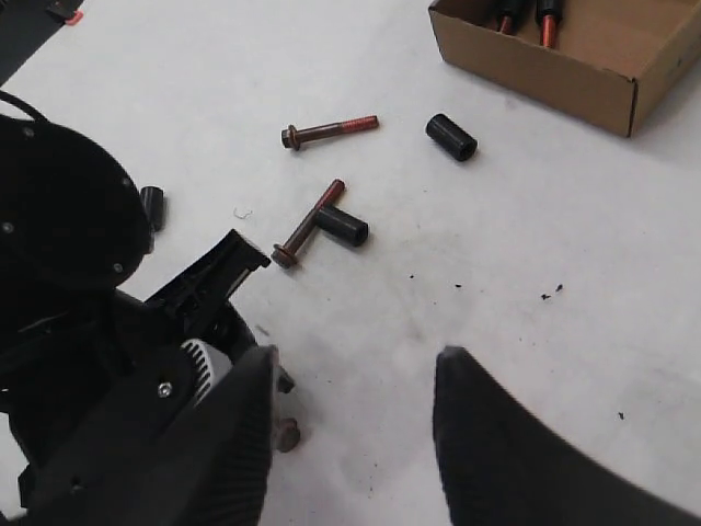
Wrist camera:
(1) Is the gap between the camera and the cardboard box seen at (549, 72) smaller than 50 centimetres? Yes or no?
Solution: Yes
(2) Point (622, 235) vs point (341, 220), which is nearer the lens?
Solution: Point (622, 235)
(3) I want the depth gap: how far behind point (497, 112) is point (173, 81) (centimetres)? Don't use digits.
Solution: Fourteen centimetres
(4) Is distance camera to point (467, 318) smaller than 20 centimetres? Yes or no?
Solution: No
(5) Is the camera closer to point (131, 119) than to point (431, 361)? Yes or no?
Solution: No
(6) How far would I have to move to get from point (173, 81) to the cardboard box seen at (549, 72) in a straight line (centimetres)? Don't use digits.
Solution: Thirty-four centimetres
